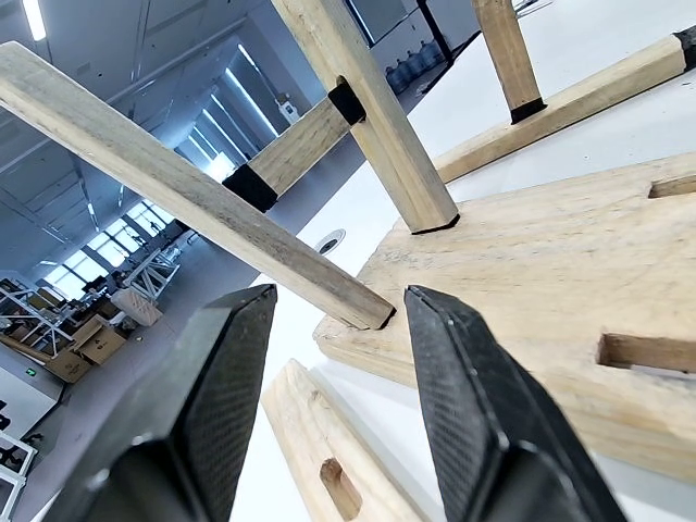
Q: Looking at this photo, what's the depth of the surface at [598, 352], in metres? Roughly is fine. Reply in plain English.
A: Measured from the camera, the surface at [598, 352] is 0.11 metres away.
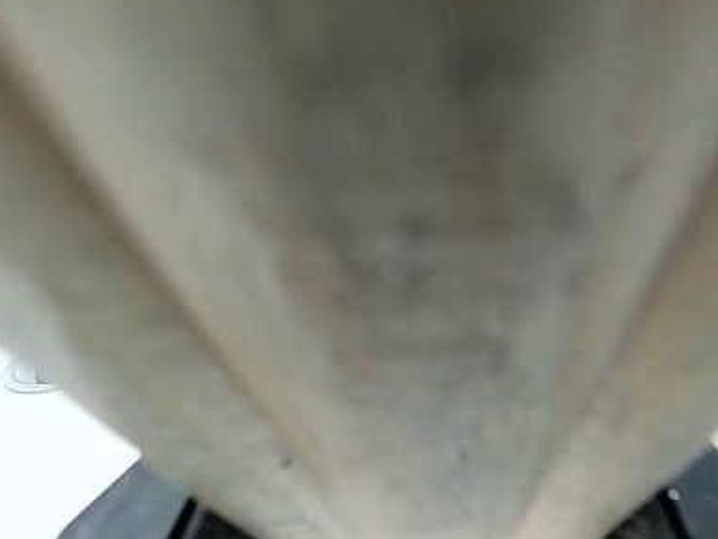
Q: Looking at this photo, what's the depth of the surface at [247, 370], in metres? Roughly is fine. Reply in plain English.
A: Measured from the camera, the surface at [247, 370] is 0.05 metres away.
